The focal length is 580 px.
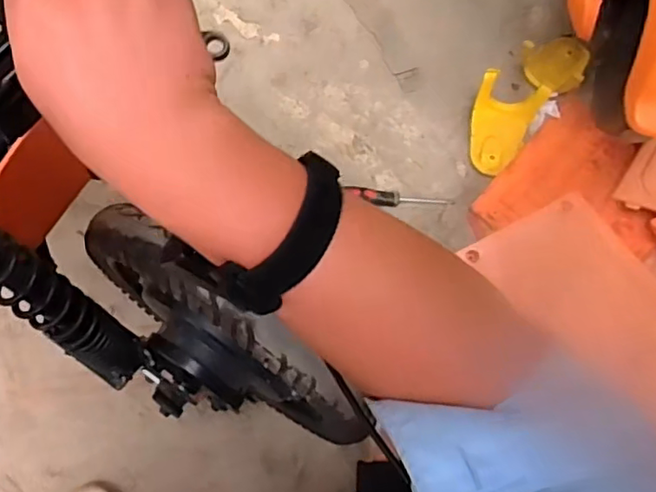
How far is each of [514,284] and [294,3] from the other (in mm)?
706

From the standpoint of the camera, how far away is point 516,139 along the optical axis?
1.11 m

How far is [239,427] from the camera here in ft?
2.82

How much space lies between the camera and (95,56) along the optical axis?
24.0cm

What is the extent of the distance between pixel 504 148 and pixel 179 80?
95.5 cm

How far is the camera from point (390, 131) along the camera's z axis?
1096mm

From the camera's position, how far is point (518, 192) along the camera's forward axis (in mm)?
1068

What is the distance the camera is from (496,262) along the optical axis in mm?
1046

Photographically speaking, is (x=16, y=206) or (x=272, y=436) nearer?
(x=16, y=206)

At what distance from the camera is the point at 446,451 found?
27.1 cm

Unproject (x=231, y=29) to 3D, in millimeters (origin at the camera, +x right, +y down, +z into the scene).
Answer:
(-198, -442, 1136)

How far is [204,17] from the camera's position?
1.16 meters

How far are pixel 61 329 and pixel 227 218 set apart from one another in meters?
0.33

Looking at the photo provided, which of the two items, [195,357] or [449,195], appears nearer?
[195,357]

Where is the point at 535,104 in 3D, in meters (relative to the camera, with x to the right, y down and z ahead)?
(0.385, -0.268, 1.107)

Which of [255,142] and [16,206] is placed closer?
[255,142]

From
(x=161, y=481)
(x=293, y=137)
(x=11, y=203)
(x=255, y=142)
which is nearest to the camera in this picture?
(x=255, y=142)

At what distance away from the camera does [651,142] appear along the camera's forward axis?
1085mm

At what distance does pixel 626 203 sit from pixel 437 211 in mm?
317

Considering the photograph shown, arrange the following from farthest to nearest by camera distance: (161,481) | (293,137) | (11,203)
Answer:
1. (293,137)
2. (161,481)
3. (11,203)

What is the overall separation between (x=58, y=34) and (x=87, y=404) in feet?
2.39

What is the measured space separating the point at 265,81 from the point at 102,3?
0.89 meters

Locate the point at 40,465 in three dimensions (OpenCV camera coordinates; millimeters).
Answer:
(-411, 310, 816)
